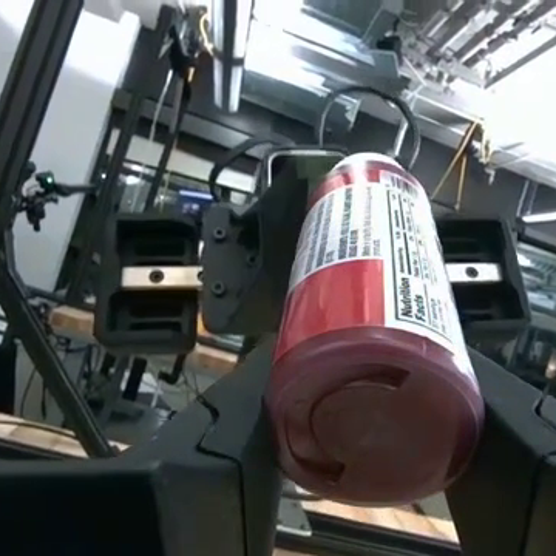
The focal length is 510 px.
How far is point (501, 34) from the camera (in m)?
3.114
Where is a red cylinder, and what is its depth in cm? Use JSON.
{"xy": [376, 406], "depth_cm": 7.5}
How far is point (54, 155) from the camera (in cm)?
351.2
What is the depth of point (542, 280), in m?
4.830
